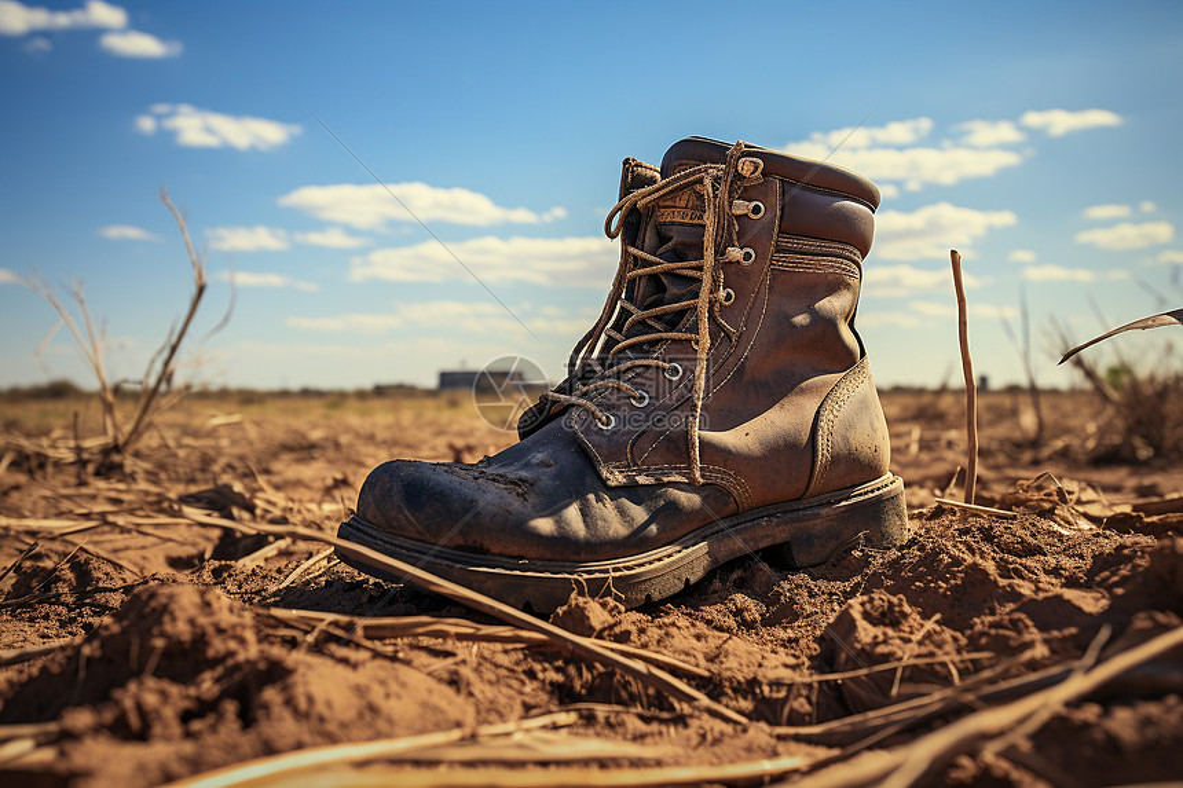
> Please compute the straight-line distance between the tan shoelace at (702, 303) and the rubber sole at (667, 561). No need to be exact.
Approx. 13cm.
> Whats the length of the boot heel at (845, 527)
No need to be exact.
Approx. 8cm.
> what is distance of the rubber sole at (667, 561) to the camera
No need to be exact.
Approx. 42cm.
